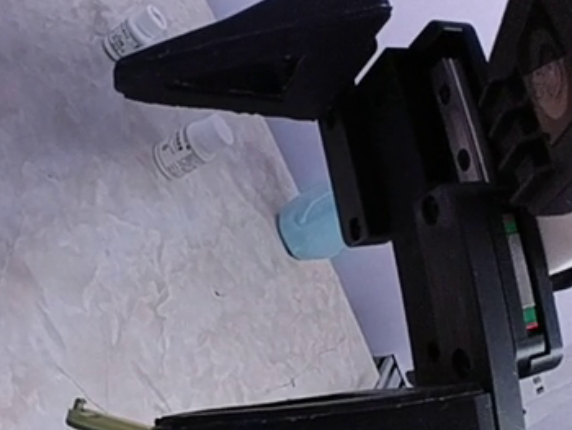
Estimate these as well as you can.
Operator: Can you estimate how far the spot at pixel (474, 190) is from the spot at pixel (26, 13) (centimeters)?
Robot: 36.3 centimeters
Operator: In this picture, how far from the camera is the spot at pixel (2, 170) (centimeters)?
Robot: 29.9 centimeters
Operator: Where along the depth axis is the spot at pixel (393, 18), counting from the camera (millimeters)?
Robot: 753 millimeters
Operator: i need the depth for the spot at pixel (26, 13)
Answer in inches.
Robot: 14.8 inches
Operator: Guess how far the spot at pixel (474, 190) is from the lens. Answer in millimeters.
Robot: 140 millimeters
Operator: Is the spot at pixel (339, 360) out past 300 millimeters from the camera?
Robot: yep
